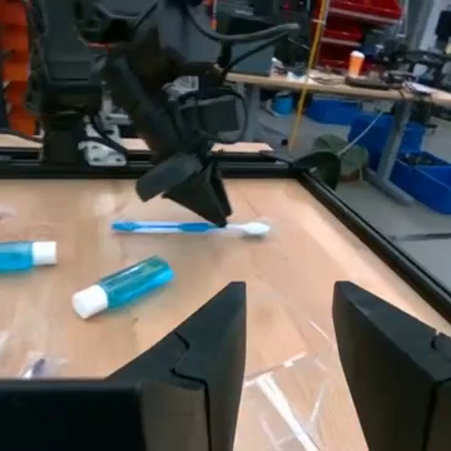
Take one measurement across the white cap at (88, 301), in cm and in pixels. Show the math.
Physical size ≈ 2.8 cm
Opposite edges: (74, 309), (106, 293)
Apparent size = √((106 − 74)² + (309 − 293)²) = 36 px
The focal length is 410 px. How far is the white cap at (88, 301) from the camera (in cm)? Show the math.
Depth = focal length × physical size / apparent size = 410 × 2.8 / 36 = 31.9 cm
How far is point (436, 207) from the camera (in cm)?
282.8
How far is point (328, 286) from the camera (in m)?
0.433
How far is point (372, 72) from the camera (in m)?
2.838
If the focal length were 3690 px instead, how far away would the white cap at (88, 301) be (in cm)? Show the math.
Depth = focal length × physical size / apparent size = 3690 × 2.8 / 36 = 287.0 cm
